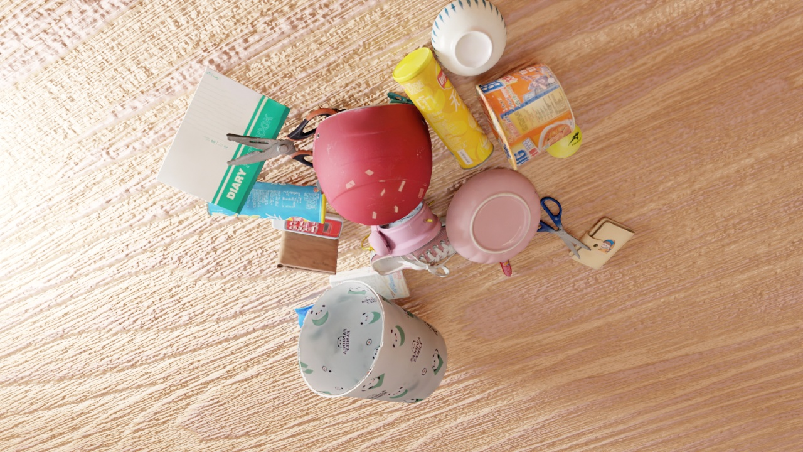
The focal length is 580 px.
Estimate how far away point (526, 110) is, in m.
0.866
